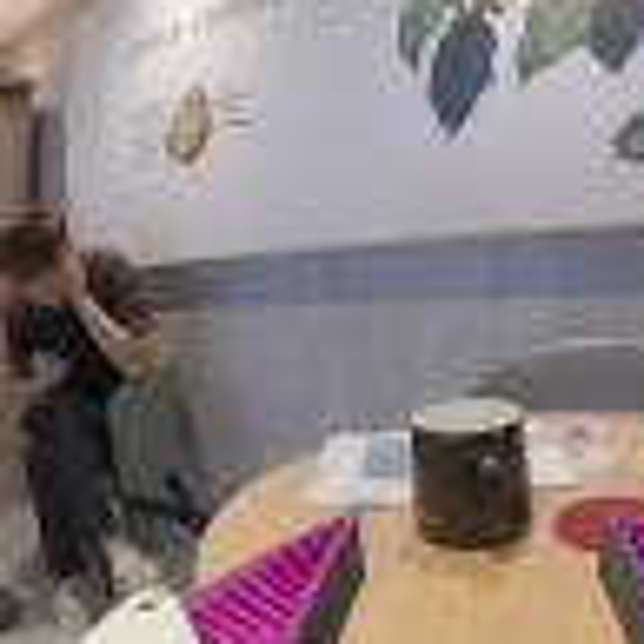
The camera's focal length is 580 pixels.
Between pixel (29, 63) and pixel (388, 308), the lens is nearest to pixel (388, 308).
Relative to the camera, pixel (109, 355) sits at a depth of 1.6 m.
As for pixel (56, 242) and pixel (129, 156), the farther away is pixel (129, 156).
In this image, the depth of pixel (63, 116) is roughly 2.4 m.
